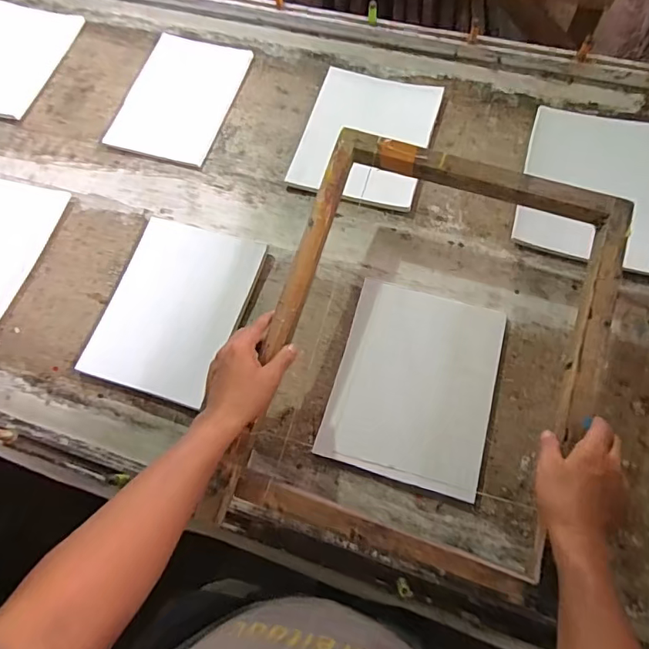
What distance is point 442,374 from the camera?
2.286 feet

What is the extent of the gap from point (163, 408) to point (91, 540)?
300 mm

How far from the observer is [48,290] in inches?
30.81

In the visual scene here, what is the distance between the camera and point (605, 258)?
60.5 centimetres

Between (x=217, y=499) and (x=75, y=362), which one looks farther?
(x=75, y=362)

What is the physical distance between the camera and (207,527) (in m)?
0.57

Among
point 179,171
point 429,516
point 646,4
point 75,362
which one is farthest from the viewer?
point 646,4

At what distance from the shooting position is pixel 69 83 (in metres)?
0.89

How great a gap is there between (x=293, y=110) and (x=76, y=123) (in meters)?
0.40

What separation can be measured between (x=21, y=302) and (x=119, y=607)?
54.3cm

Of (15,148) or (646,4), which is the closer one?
(15,148)

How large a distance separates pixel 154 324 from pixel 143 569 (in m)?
0.38

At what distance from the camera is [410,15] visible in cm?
138.7

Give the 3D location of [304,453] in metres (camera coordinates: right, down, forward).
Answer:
(-0.028, 0.172, 0.687)

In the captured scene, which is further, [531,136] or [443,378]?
[531,136]

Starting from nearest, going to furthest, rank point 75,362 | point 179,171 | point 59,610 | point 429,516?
point 59,610, point 429,516, point 75,362, point 179,171

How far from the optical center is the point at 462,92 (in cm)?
84.0

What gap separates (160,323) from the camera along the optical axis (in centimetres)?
74.2

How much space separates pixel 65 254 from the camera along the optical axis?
797 millimetres

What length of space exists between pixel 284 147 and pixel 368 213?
0.20 m

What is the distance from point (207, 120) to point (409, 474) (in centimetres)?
68.1

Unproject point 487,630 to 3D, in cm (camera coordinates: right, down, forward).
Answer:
(18.7, 34.6, 59.6)

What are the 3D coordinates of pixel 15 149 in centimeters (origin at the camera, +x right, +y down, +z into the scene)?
(-56.0, -31.9, 86.2)
